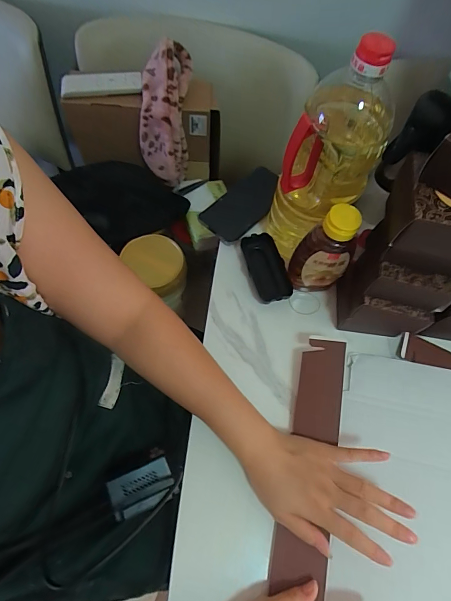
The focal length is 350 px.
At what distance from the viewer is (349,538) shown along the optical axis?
363mm

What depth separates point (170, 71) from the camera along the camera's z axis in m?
0.58

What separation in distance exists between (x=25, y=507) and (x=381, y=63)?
1.858ft

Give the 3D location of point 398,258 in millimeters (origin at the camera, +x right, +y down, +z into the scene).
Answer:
(191, -47, 389)

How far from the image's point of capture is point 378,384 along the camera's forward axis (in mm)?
474

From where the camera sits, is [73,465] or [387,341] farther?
[387,341]

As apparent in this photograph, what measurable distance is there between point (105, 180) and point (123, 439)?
0.46m

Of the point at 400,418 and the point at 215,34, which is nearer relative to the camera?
the point at 400,418

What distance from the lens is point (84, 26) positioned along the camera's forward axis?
0.64 metres

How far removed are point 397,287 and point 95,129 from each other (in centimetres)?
58.1

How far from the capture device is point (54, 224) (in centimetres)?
31.4

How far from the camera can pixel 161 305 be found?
0.41m

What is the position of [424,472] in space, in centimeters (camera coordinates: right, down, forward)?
(24.3, 20.9, 43.1)

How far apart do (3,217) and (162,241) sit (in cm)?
43.6

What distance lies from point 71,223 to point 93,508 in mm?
329

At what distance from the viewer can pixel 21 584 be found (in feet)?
1.23

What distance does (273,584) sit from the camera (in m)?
0.37

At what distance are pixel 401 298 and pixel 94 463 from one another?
42.3cm

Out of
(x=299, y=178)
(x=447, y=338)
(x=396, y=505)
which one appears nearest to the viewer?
(x=396, y=505)

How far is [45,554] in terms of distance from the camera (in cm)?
38.6

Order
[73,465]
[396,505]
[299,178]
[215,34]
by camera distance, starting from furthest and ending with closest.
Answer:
[215,34]
[299,178]
[73,465]
[396,505]

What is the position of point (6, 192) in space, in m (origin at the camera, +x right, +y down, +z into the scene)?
(-0.155, -0.077, 0.250)

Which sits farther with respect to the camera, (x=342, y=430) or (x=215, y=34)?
(x=215, y=34)
